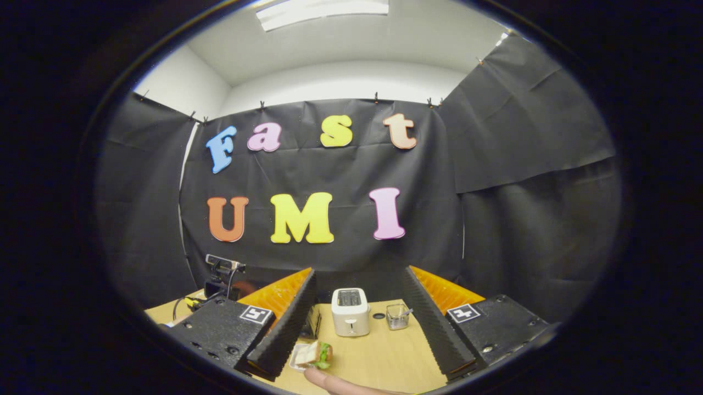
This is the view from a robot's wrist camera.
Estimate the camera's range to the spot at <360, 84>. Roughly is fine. about 1040 mm
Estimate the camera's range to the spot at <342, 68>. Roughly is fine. about 1119 mm
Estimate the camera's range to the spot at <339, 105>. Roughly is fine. about 984 mm
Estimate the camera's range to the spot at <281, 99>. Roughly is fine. about 1010 mm
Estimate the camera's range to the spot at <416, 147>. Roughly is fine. about 932 mm
